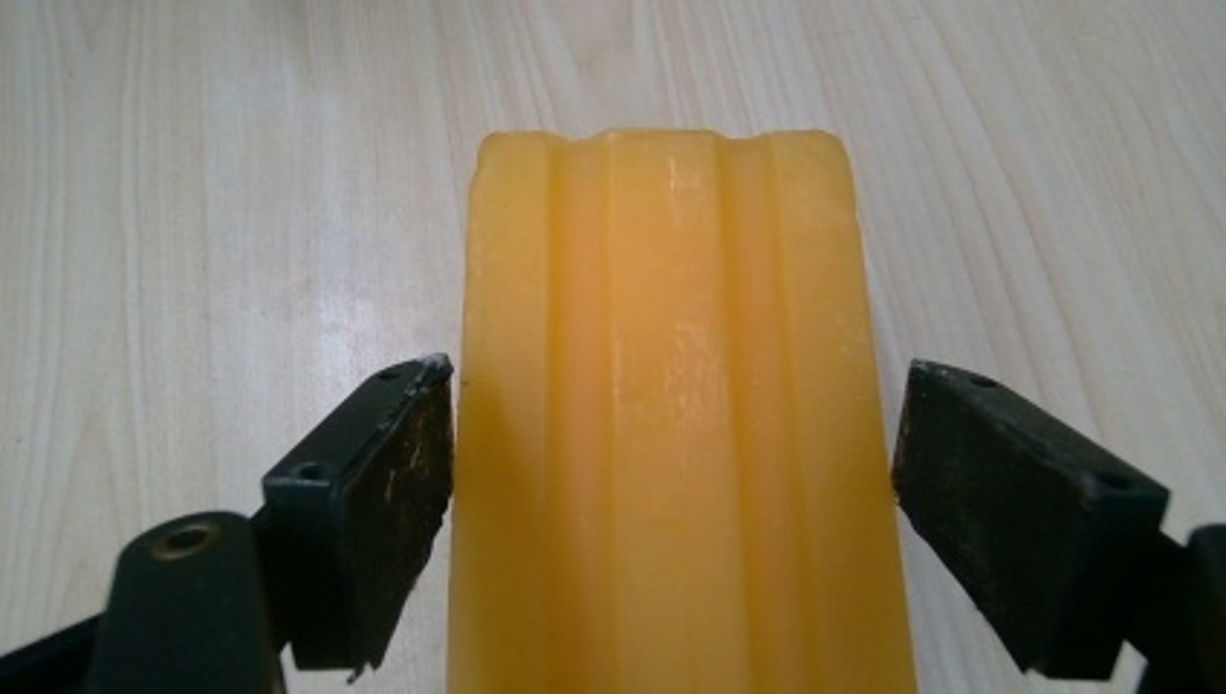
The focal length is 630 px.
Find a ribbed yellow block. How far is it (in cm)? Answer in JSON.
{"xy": [675, 545], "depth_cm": 10.4}
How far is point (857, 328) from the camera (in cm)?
11.3
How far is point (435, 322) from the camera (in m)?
0.20
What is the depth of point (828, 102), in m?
0.22
